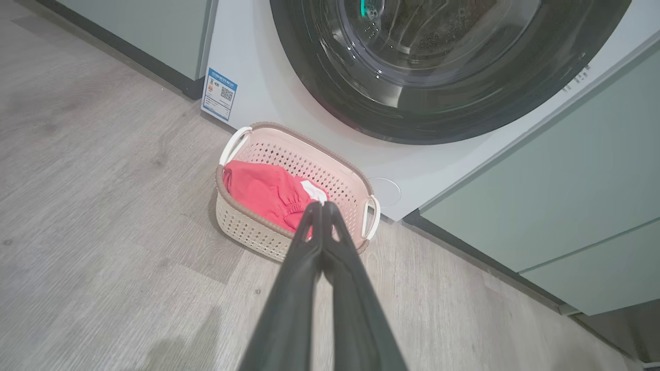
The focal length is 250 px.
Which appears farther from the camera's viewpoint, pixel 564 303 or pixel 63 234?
pixel 564 303

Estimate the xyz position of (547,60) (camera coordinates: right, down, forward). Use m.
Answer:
(0.328, -0.204, 0.365)

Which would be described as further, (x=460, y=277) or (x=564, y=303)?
(x=564, y=303)

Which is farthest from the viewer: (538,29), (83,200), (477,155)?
(477,155)

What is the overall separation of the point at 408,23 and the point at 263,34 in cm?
26.2

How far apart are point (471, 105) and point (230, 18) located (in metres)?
0.465

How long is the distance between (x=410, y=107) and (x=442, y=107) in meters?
0.057

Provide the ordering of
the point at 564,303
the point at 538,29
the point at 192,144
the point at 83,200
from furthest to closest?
the point at 564,303
the point at 192,144
the point at 83,200
the point at 538,29

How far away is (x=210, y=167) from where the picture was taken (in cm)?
58.5

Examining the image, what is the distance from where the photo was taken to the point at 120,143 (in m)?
0.515

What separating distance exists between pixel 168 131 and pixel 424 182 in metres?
0.625

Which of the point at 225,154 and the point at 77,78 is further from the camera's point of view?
the point at 77,78

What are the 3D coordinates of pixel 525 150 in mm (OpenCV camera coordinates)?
(407, -93, 514)

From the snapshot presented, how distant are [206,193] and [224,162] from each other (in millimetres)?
169

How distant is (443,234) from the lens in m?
0.787

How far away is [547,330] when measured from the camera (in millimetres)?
866

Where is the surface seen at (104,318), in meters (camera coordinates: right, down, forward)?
(-0.332, 0.182, 0.352)

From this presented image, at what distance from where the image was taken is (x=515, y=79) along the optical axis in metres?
0.395

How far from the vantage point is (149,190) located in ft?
1.605

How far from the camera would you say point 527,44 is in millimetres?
365

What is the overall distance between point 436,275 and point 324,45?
678 mm

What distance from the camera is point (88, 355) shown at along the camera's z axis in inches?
12.65

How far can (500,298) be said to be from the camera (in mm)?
838
